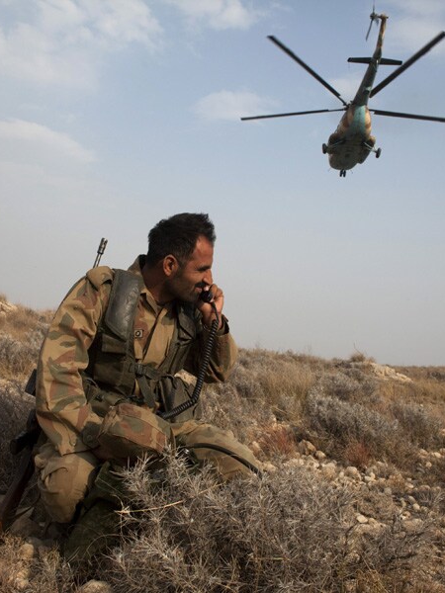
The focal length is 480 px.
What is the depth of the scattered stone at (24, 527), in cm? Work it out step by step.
Endpoints: (8, 529), (40, 529)
True size ≈ 18.5 cm
Size in the image = 40 − 8 = 32 px
Distance = focal length × true size ÷ size in the image = 480 × 18.5 ÷ 32 = 277.5 cm
